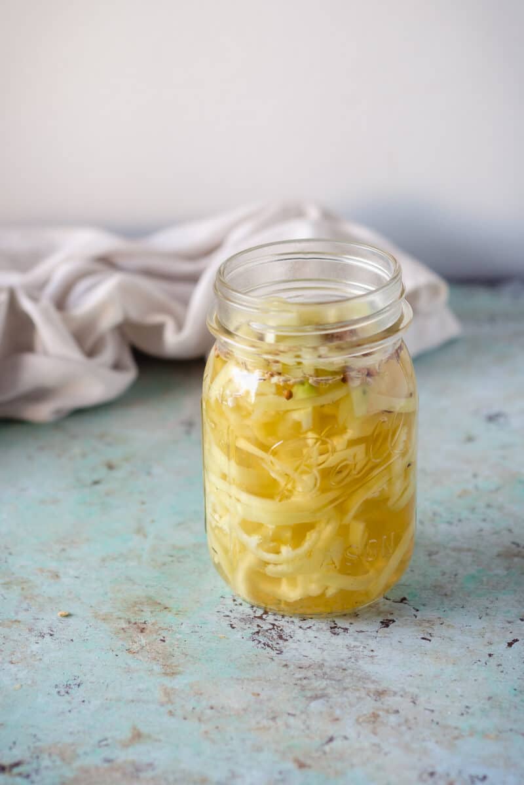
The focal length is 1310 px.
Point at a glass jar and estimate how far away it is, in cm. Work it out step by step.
Pixel: (308, 425)
Edges: (308, 240), (308, 613)
Span in pixels = 613 - 240 = 373 px
Actual span: about 13.9 cm
Distance from the camera = focal length * actual span / span in pixels = 1310 * 13.9 / 373 = 48.8 cm
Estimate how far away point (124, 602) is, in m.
0.523
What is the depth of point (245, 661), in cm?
49.0
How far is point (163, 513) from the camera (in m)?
0.583
